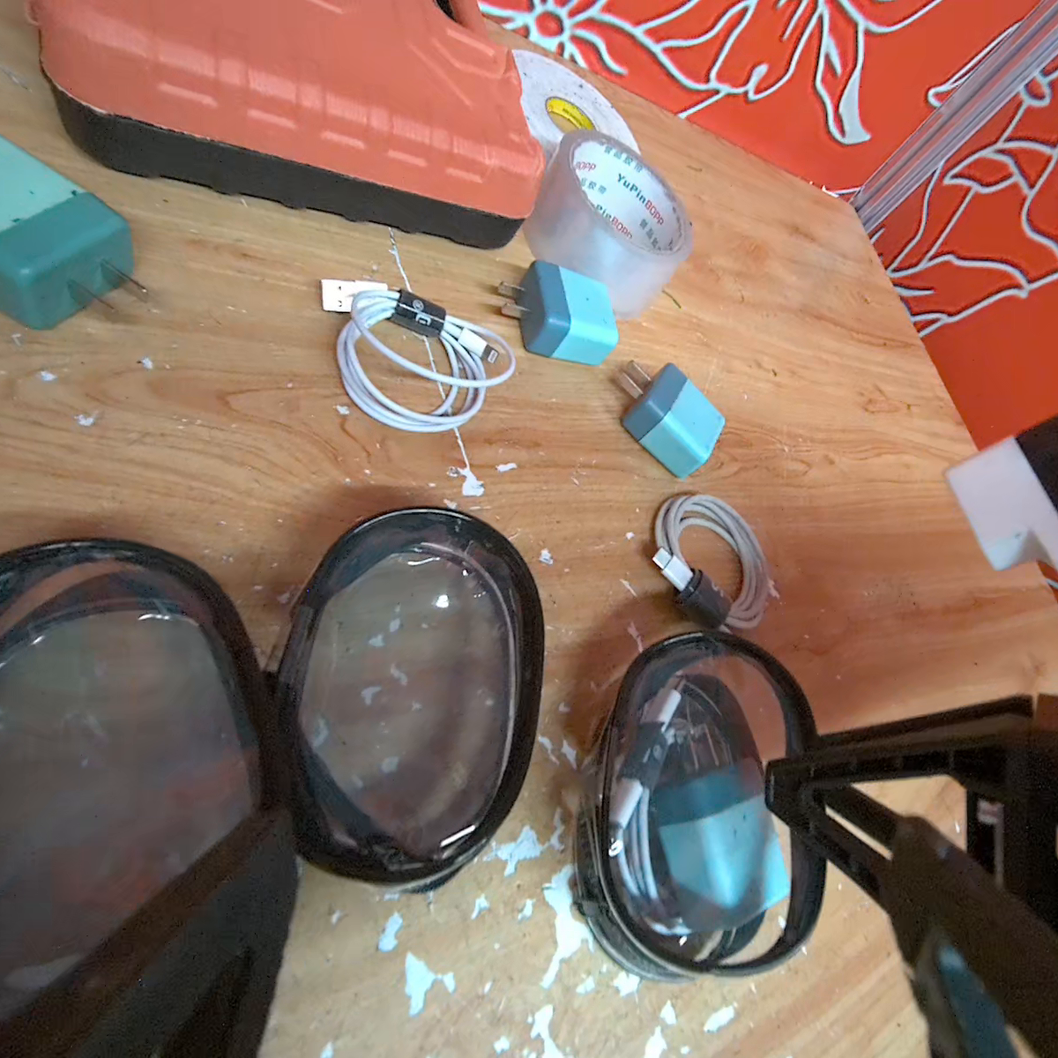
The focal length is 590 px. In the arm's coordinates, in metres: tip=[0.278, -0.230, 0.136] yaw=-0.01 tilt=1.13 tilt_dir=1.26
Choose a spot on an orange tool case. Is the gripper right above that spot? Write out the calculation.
Orange tool case: at (350, 108)
Going straight down, the gripper lands at: (428, 877)
Error right in the image: about -0.078 m
Error up in the image: about 0.241 m
Image right, in the arm's axes = (cos(yaw), sin(yaw)) = (cos(-0.01), sin(-0.01)) = (1.000, -0.010)
Image up, in the arm's axes = (-sin(yaw), cos(yaw)) = (0.010, 1.000)
Move = error right * image right + error up * image up = -0.078 * (1.000, -0.010) + 0.241 * (0.010, 1.000) = (-0.076, 0.242) m
Target = tip + move = (0.278, -0.230) + (-0.076, 0.242) = (0.202, 0.012) m
Distance to move = sqrt((-0.076)^2 + 0.242^2) = 0.254 m
Lined up (within 0.02 m)? 0.254 >= 0.02, so no
